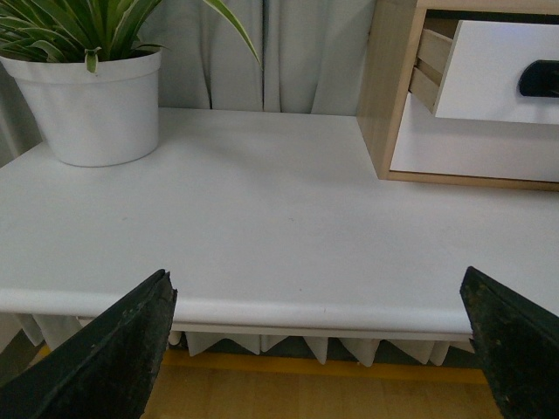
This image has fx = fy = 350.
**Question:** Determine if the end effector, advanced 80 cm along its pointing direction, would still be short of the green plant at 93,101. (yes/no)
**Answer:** No.

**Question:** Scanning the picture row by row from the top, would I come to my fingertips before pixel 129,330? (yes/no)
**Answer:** Yes.

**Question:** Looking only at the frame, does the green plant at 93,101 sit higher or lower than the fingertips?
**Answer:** Higher.

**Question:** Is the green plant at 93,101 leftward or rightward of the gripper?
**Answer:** Left.

